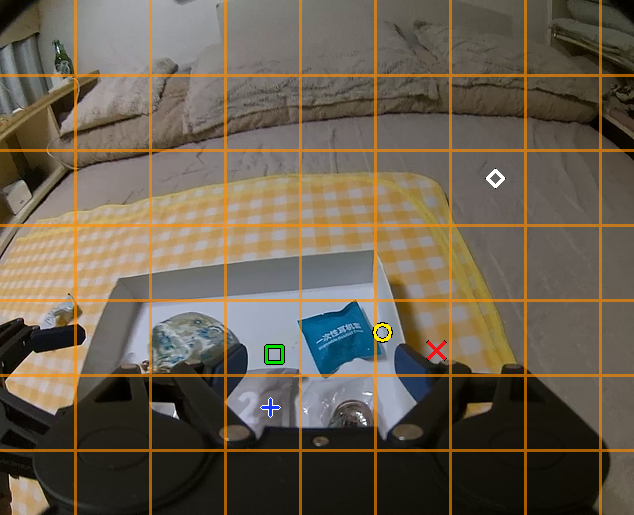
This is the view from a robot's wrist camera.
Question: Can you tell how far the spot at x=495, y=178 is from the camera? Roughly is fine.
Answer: About 47 centimetres from the camera.

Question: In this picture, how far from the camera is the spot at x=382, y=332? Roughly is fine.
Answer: The depth is 29 centimetres.

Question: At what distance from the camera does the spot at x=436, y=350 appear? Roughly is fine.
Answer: 28 centimetres or so.

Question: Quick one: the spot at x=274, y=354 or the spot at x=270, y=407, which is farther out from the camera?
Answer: The spot at x=274, y=354 lies farther out.

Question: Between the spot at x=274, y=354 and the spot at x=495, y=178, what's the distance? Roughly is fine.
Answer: Looks like 50 centimetres.

